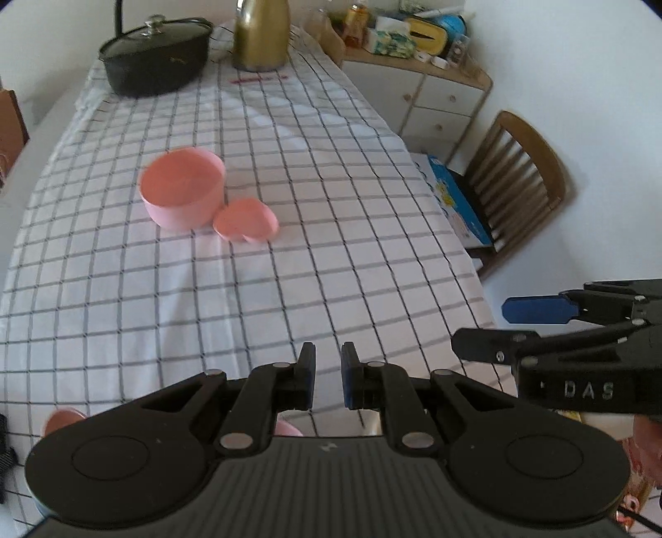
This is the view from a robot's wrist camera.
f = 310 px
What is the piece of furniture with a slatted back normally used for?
Sitting on.
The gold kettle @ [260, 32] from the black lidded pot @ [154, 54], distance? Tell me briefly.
Roughly 254 millimetres in a straight line.
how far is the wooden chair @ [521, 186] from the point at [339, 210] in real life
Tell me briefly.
782 millimetres or so.
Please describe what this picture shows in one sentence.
A black gripper is positioned above a table covered with a checked cloth, on which several pieces of kitchenware rest, with a chair and a cabinet in the background.
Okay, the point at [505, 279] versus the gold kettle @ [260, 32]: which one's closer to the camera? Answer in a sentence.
The gold kettle @ [260, 32] is closer.
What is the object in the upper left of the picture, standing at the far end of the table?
A black pot with a lid.
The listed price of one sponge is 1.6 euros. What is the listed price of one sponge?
The listed price of one sponge is 1.6 euros.
